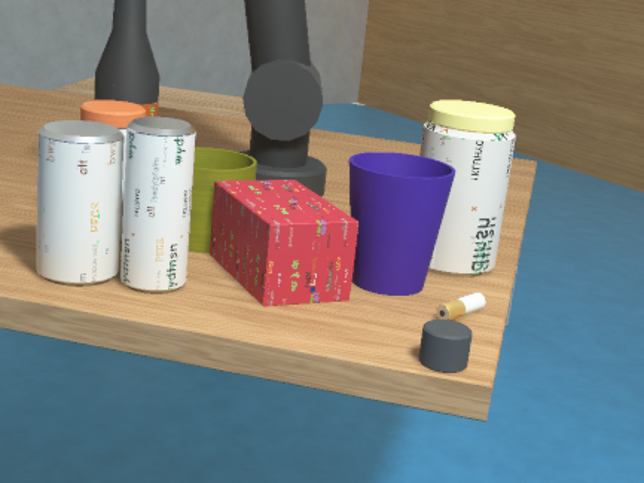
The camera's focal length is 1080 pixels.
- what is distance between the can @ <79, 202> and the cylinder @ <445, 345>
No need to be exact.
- 302 millimetres
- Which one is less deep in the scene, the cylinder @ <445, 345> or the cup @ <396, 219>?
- the cylinder
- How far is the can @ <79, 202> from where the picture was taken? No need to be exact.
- 832 millimetres
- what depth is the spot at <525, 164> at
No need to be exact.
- 1466 millimetres
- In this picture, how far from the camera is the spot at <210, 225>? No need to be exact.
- 961 millimetres
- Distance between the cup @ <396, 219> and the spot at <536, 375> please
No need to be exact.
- 1631 millimetres
